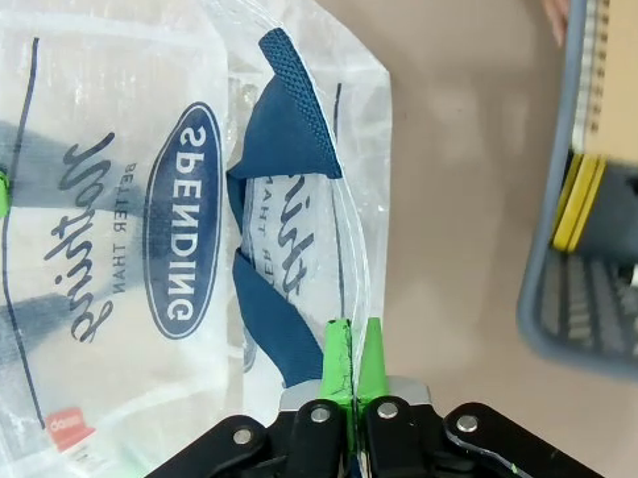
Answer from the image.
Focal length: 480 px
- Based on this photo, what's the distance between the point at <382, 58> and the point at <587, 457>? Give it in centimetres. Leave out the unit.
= 33.7
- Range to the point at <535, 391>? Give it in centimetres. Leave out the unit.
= 30.8
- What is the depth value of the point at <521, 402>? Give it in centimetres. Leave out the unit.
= 31.2
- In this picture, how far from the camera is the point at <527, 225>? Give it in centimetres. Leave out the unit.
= 30.3
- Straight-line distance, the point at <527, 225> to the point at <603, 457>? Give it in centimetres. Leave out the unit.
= 18.8
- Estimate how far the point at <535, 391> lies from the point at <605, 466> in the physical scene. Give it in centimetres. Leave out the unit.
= 9.0
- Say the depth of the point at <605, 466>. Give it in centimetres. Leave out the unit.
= 28.8
